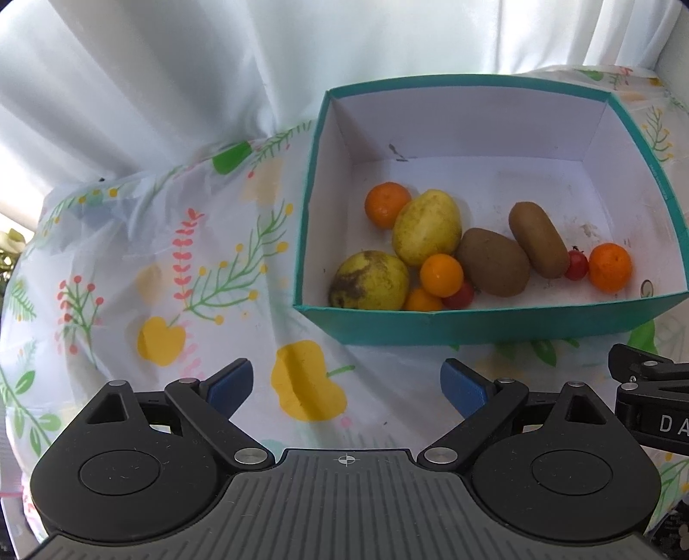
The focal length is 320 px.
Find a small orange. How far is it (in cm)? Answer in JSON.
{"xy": [386, 199], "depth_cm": 28.3}
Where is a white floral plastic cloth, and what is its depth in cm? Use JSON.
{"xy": [147, 281], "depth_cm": 35.0}
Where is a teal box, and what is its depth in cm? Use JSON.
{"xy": [496, 142], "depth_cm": 29.2}
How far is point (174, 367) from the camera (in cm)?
31.2
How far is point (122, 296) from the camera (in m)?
0.32
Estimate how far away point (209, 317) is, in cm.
32.6
